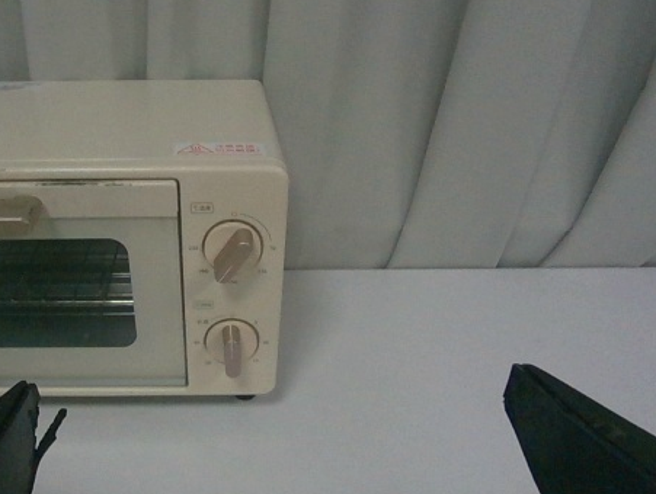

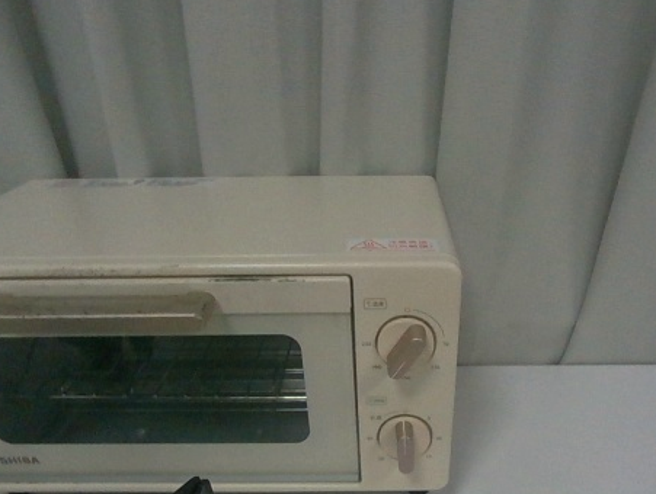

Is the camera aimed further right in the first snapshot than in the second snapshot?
yes
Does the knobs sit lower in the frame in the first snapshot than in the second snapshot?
no
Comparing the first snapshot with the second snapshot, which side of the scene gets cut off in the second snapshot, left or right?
right
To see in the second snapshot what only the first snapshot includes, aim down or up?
down
